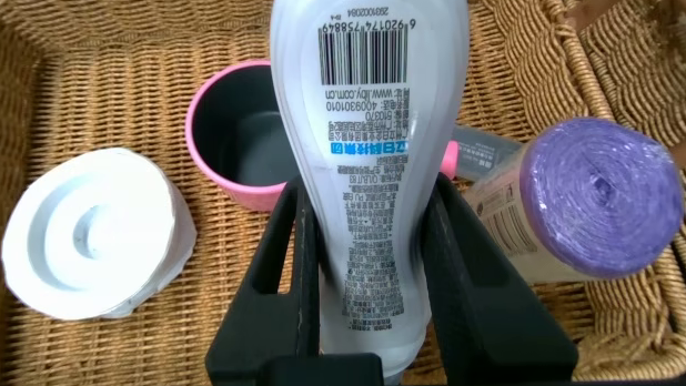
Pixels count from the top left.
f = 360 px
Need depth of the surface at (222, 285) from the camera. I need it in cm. It's about 23.6 centimetres away.
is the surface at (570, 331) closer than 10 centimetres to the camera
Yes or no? no
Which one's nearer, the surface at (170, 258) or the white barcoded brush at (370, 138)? The nearer one is the white barcoded brush at (370, 138).
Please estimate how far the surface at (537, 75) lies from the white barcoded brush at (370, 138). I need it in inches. 8.9 inches or so.
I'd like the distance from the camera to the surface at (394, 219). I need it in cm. Its depth is about 9.9 centimetres.
